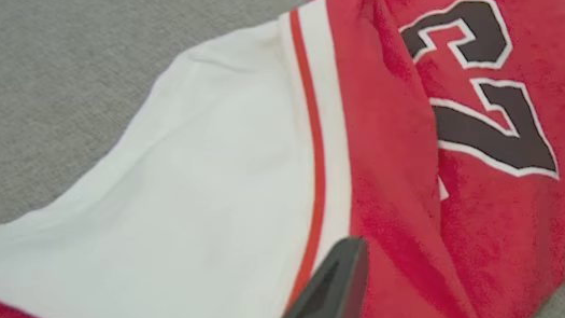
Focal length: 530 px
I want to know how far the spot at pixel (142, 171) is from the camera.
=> 19.8 centimeters
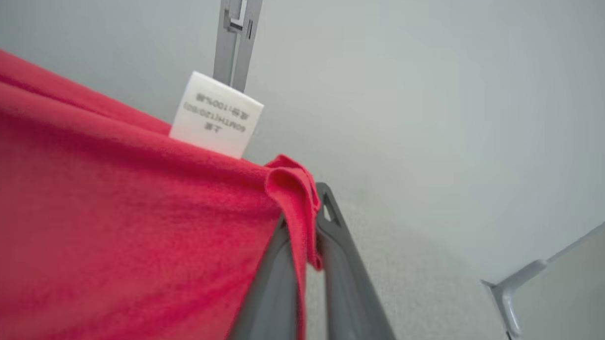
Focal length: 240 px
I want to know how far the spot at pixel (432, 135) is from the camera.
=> 56.0 centimeters
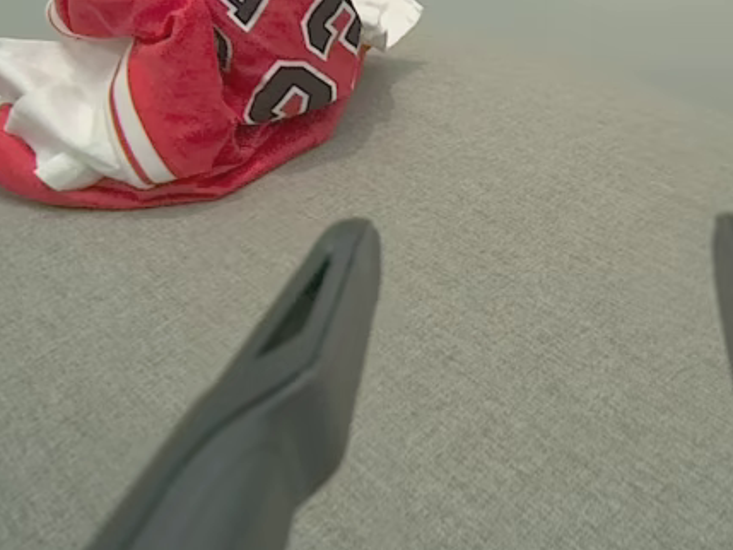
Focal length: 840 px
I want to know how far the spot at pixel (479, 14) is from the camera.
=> 99.1 centimeters
